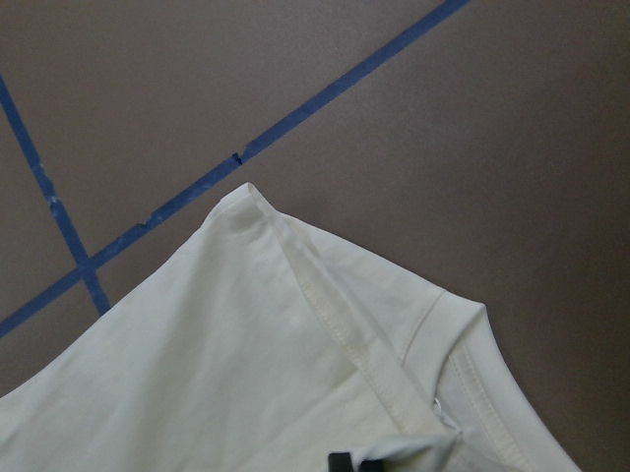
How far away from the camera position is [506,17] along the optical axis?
0.28 metres

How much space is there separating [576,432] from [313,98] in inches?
9.46

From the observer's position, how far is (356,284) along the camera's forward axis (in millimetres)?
264

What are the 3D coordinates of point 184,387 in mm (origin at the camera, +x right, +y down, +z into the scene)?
(-78, 91, 271)

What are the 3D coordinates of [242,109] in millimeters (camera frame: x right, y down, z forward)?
(-50, -85, 309)

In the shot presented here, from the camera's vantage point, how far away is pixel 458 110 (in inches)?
10.84

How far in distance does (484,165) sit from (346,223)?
8.7 centimetres

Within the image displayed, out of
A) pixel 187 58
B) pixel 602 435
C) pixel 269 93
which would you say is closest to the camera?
pixel 602 435

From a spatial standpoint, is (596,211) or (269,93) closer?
(596,211)

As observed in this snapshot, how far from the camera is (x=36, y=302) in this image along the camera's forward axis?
1.019ft

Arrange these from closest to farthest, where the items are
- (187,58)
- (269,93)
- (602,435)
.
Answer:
(602,435), (269,93), (187,58)

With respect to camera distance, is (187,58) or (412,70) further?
(187,58)

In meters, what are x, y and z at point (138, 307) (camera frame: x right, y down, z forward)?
(-0.113, 0.046, 0.290)

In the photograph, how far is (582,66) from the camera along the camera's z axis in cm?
26.5

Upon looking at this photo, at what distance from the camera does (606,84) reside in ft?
0.85

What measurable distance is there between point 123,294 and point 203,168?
0.10 m

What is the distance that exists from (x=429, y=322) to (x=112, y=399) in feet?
0.64

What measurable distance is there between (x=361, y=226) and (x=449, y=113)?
8.7 centimetres

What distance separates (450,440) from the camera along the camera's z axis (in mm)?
204

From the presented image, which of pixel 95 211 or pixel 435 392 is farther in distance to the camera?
pixel 95 211

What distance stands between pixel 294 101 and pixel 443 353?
182 mm

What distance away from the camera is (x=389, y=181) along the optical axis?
275 millimetres

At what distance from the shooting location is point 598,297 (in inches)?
9.30
